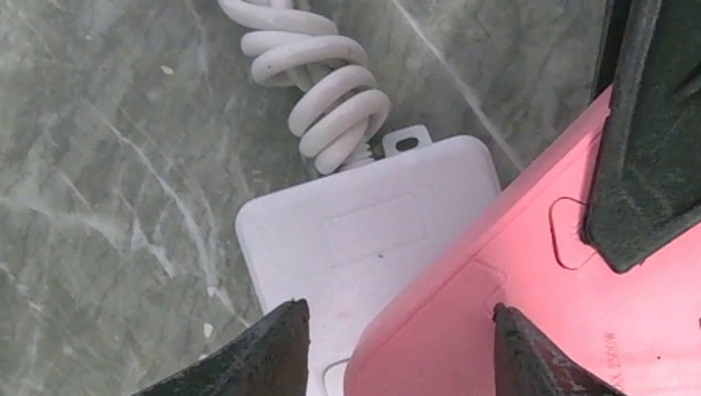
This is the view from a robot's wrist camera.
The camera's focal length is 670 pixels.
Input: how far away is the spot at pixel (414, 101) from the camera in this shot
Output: approx. 0.226m
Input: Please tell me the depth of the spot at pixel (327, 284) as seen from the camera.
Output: approx. 0.198m
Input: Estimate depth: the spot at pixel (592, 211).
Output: approx. 0.137m
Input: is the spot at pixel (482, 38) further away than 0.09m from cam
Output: yes
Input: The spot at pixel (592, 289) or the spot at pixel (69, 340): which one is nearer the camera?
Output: the spot at pixel (592, 289)
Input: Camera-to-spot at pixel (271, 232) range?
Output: approx. 0.199m
